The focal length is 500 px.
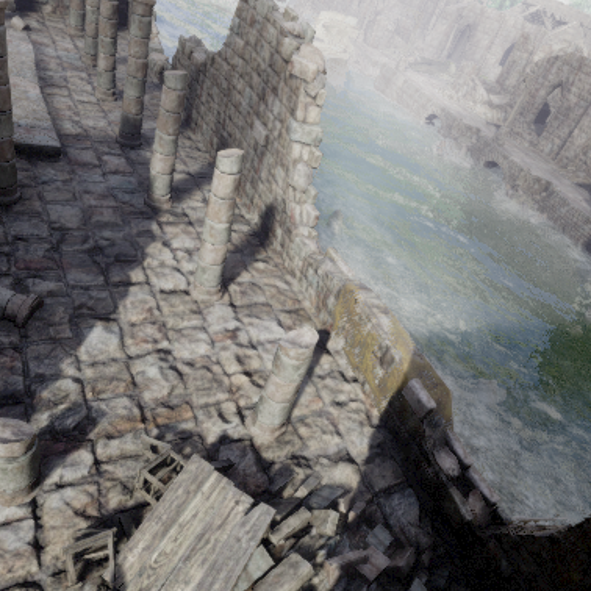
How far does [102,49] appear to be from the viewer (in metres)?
16.8

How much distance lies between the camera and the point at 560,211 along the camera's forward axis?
101ft

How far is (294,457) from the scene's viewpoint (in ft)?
27.7

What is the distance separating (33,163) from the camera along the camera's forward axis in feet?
43.1

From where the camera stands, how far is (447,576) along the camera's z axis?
732 centimetres

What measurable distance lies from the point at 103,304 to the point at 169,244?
2.67 metres

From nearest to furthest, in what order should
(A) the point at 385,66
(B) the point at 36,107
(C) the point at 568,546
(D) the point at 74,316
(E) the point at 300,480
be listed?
(C) the point at 568,546
(E) the point at 300,480
(D) the point at 74,316
(B) the point at 36,107
(A) the point at 385,66

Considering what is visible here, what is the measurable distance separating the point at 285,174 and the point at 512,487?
10.2 metres

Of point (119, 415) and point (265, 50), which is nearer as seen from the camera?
point (119, 415)

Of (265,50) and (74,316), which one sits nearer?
(74,316)

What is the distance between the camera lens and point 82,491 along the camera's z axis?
6.93m

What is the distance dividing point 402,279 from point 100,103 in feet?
42.7

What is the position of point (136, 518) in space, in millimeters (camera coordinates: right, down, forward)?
(-2215, 3138, 6876)

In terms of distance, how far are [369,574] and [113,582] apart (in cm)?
325

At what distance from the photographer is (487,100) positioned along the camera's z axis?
43.2 metres

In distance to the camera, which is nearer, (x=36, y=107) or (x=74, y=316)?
(x=74, y=316)

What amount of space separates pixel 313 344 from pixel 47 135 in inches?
415

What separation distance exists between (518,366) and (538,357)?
1848 mm

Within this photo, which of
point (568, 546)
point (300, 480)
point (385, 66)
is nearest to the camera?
point (568, 546)

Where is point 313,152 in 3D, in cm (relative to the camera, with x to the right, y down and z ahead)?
(45, -336, 1218)

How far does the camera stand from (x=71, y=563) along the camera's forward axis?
5805mm

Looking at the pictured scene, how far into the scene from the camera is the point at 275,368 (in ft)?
25.3

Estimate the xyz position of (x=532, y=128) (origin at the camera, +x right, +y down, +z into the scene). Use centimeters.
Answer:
(1969, -1364, 4190)
